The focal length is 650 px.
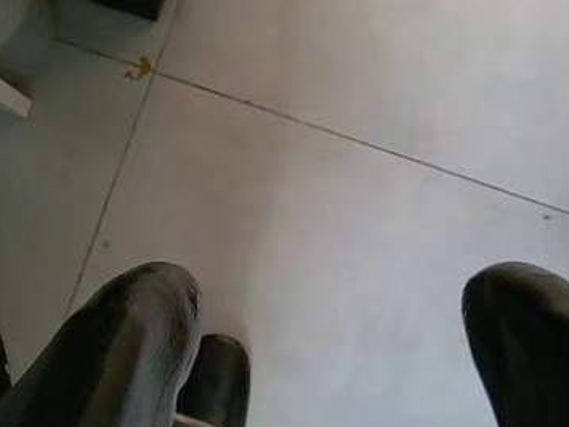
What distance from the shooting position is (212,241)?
68.3cm

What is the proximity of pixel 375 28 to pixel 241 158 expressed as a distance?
20.4cm

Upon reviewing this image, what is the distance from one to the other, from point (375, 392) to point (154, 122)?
36.9cm

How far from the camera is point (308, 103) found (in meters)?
0.69

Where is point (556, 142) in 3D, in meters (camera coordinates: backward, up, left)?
(-0.701, 0.077, -0.295)

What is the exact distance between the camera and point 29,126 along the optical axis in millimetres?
690

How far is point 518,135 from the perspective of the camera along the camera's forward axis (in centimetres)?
70.0

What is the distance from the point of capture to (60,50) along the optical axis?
0.69 meters

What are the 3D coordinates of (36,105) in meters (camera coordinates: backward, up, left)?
(-0.690, 0.116, 0.267)

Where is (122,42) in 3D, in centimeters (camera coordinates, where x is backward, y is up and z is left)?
(-69.0, 18.2, 17.3)

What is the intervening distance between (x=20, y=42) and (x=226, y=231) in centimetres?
27.7

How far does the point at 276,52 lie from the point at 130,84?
0.527 feet

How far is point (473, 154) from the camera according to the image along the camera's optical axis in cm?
69.7

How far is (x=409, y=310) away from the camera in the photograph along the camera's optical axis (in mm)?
680

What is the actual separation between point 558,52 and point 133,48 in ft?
1.51

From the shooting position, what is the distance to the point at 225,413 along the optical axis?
0.59 metres

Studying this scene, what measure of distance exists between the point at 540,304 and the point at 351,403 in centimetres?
61.5

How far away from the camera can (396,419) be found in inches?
26.36
